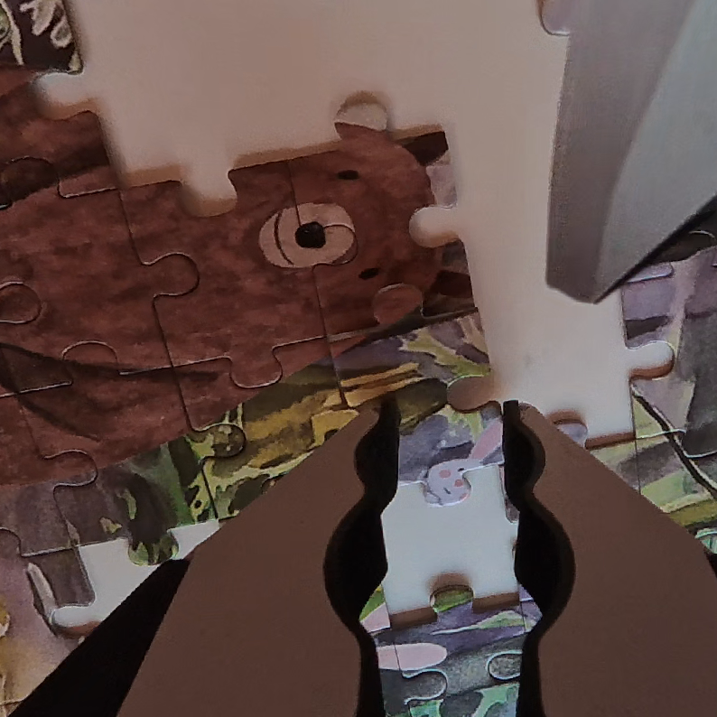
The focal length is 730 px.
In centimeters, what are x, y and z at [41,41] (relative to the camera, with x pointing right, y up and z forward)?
(-5.4, 5.3, 14.9)

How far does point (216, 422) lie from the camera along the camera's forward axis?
0.519 ft

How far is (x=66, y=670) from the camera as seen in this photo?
0.080 meters

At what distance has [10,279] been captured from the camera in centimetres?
15.6

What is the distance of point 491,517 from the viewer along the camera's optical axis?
0.160 meters

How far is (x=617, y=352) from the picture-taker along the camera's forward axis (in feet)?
0.504

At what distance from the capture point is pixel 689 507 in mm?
157

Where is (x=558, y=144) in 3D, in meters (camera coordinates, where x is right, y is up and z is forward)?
(0.018, 0.018, 0.065)

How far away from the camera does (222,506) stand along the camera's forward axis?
0.527ft

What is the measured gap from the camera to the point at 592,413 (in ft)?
0.511

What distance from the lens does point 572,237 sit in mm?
72

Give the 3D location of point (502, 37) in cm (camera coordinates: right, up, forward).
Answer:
(2.8, 5.8, 14.6)
